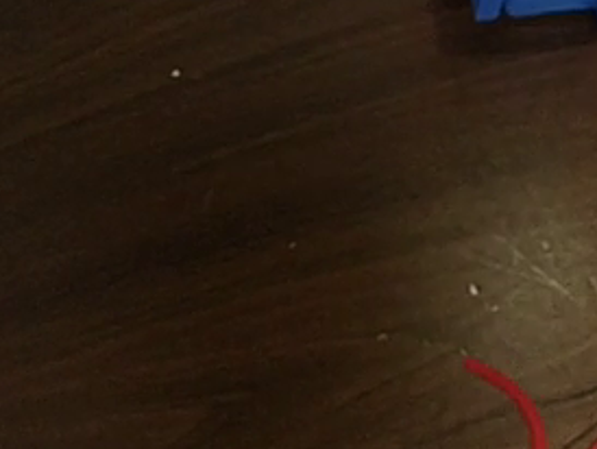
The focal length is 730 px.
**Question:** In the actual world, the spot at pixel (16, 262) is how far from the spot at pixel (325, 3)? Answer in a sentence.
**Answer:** The distance of the spot at pixel (16, 262) from the spot at pixel (325, 3) is about 6.7 inches.

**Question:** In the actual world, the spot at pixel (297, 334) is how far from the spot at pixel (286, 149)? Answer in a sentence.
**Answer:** The distance of the spot at pixel (297, 334) from the spot at pixel (286, 149) is about 2.9 inches.

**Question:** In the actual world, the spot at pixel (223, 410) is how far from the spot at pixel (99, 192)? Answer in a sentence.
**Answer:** The distance of the spot at pixel (223, 410) from the spot at pixel (99, 192) is about 4.0 inches.

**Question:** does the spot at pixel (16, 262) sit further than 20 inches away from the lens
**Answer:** No

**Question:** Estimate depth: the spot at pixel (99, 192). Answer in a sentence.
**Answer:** The camera sees the spot at pixel (99, 192) at a depth of 11.8 inches.

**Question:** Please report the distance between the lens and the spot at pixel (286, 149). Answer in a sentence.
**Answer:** The distance between the camera and the spot at pixel (286, 149) comes out to 11.6 inches.

